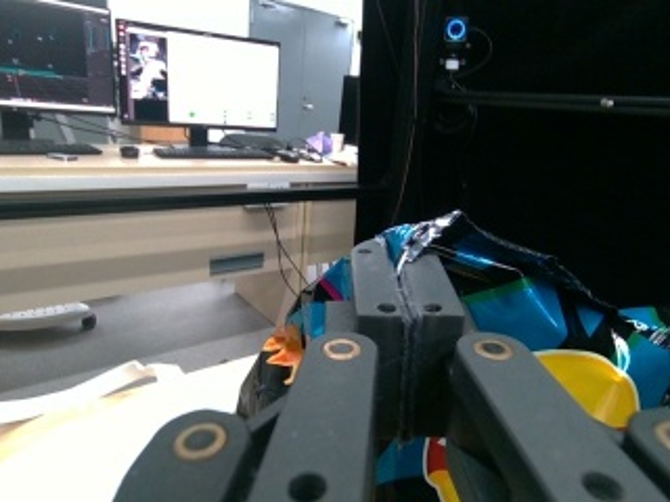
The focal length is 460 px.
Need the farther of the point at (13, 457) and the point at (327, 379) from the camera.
Between the point at (13, 457) and the point at (327, 379), the more distant from the lens is the point at (13, 457).
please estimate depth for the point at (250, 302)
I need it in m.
From where the picture was taken, the point at (250, 302) is about 2.16 m away.
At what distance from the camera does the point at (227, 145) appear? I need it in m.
The range from the camera to the point at (227, 145) is 1.93 m.
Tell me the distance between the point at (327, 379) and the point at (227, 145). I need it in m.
The direct distance between the point at (327, 379) and the point at (227, 145) works out to 1.97 m.
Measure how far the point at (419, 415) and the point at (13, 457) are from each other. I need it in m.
The direct distance between the point at (419, 415) and the point at (13, 457) works out to 0.41 m.
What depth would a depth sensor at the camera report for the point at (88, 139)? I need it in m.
The z-distance from the camera to the point at (88, 139) is 1.74 m.
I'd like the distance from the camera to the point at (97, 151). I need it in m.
The point at (97, 151) appears at a camera distance of 1.52 m.
